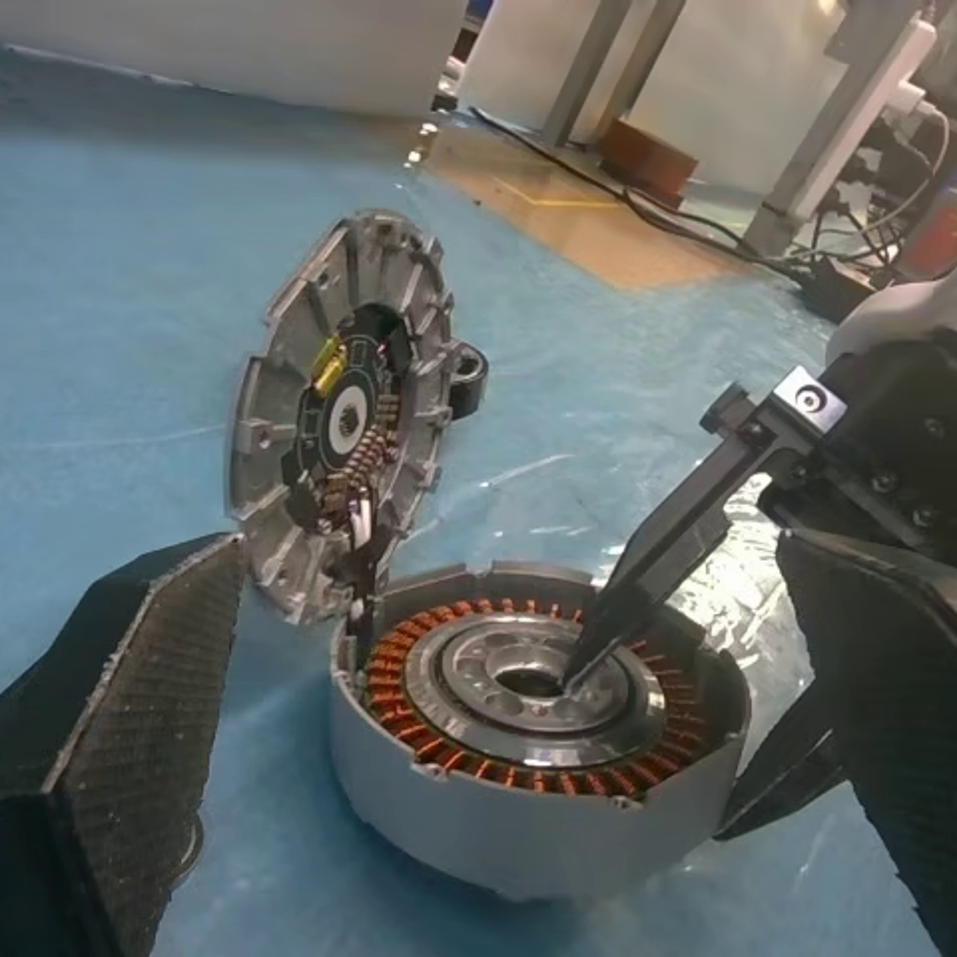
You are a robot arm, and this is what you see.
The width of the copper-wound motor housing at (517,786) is 8.8 centimeters.
